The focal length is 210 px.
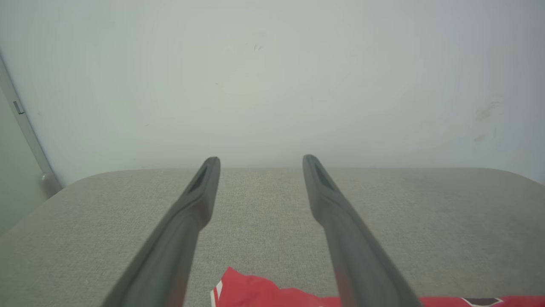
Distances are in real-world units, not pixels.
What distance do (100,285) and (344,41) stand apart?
65.2 cm

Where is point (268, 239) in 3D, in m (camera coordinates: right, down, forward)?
(-0.003, 0.129, 0.288)

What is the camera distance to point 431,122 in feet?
2.106

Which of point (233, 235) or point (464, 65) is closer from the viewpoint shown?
point (233, 235)

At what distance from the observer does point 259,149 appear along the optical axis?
652 mm

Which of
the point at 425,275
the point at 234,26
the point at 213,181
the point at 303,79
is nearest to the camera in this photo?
the point at 213,181

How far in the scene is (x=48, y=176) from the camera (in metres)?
0.640

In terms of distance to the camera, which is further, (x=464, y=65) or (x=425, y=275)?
(x=464, y=65)

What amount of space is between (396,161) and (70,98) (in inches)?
39.72

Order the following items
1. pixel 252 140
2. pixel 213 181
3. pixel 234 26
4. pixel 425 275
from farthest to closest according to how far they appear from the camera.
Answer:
pixel 252 140 → pixel 234 26 → pixel 425 275 → pixel 213 181

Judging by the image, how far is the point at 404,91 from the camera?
0.597 m

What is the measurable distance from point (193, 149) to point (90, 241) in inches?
15.20

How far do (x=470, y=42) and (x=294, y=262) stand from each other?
2.428 ft

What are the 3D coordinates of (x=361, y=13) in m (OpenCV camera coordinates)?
(0.225, -0.332, 0.510)

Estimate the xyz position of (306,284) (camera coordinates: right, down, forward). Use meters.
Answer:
(0.041, 0.156, 0.234)

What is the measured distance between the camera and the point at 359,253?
60 millimetres

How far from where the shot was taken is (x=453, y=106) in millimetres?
624

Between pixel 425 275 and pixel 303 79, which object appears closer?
pixel 425 275

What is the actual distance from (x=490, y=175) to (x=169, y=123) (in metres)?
0.843

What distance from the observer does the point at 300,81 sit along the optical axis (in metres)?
0.571

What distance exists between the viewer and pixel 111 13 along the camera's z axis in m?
0.482

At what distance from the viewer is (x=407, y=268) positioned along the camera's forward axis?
0.251 metres

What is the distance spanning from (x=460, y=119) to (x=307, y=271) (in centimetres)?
72.6
